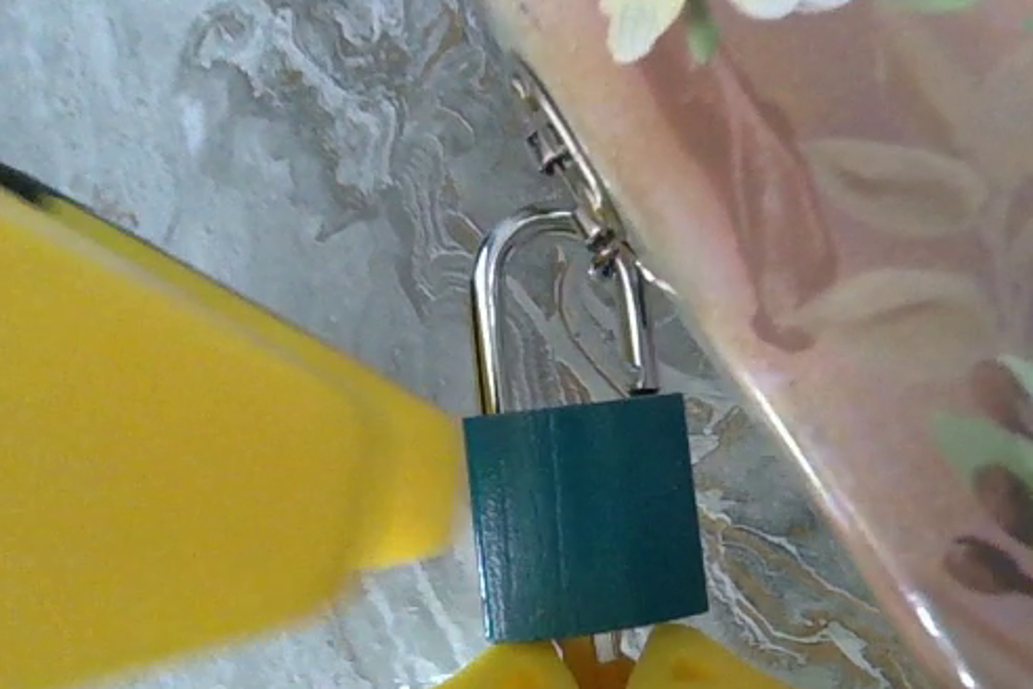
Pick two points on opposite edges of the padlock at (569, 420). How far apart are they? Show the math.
Physical span ≈ 2.4 cm
Edges: (465, 432), (684, 407)
Span in the image = √((684 − 465)² + (432 − 407)²) = 220 px
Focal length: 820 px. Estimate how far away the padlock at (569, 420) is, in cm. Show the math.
Distance = focal length × physical span ÷ span in the image = 820 × 2.4 ÷ 220 = 8.9 cm
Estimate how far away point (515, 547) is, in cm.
8.7
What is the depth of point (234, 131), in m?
0.220
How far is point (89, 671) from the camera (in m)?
0.045
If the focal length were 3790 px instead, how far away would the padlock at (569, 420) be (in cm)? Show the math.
Distance = focal length × physical span ÷ span in the image = 3790 × 2.4 ÷ 220 = 41.3 cm
